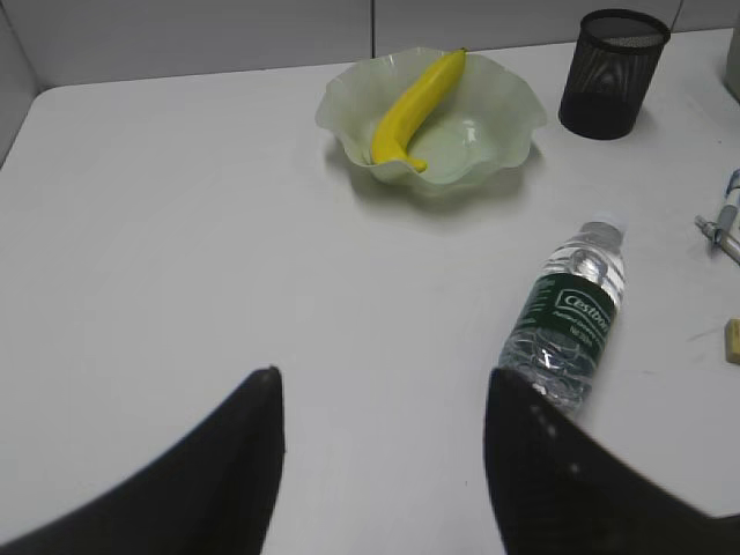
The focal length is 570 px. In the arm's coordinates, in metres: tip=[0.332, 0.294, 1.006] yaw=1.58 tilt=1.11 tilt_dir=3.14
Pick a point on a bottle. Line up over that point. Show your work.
Bottle: pixel (556, 343)
Going straight down, the gripper lands: below the picture
Error right in the picture ≈ 0.118 m
Error up in the picture ≈ 0.143 m
Picture right, in the arm's axes = (cos(yaw), sin(yaw)) = (cos(1.58), sin(1.58)) = (-0.009, 1.000)
Picture up, in the arm's axes = (-sin(yaw), cos(yaw)) = (-1.000, -0.009)
Move = error right * picture right + error up * picture up = 0.118 * (-0.009, 1.000) + 0.143 * (-1.000, -0.009) = (-0.144, 0.117) m
Goal = tip + move = (0.332, 0.294) + (-0.144, 0.117) = (0.188, 0.411) m
Distance to move = sqrt((-0.144)^2 + 0.117^2) = 0.186 m
Lined up already (within 0.02 m)? 0.186 >= 0.02, so no
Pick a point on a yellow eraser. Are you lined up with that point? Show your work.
Yellow eraser: pixel (733, 326)
Going straight down, the gripper lands: below the picture
Error right in the picture ≈ 0.266 m
Error up in the picture ≈ 0.187 m
Picture right, in the arm's axes = (cos(yaw), sin(yaw)) = (cos(1.58), sin(1.58)) = (-0.009, 1.000)
Picture up, in the arm's axes = (-sin(yaw), cos(yaw)) = (-1.000, -0.009)
Move = error right * picture right + error up * picture up = 0.266 * (-0.009, 1.000) + 0.187 * (-1.000, -0.009) = (-0.189, 0.264) m
Goal = tip + move = (0.332, 0.294) + (-0.189, 0.264) = (0.143, 0.558) m
Distance to move = sqrt((-0.189)^2 + 0.264^2) = 0.325 m
Lined up (within 0.02 m)? 0.325 >= 0.02, so no
